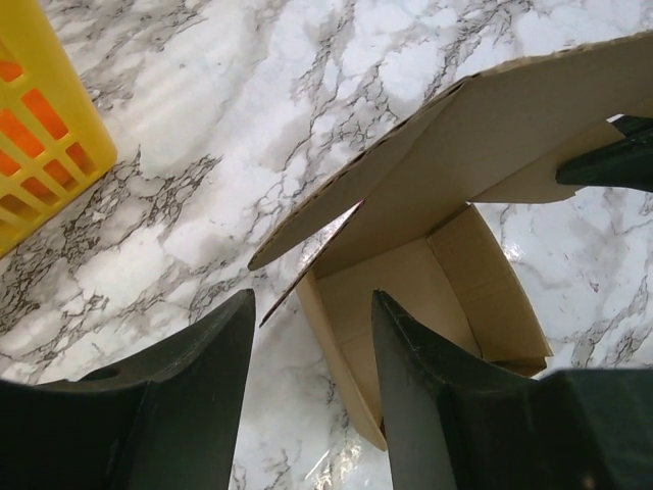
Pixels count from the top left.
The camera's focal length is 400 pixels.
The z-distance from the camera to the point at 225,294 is 27.0 centimeters.
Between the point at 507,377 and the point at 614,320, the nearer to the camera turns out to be the point at 507,377.
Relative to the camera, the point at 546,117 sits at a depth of 11.6 centimeters.
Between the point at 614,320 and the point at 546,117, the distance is 26.0 centimeters.
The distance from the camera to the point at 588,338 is 29.7 centimeters.
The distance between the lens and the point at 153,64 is 30.0 centimeters.
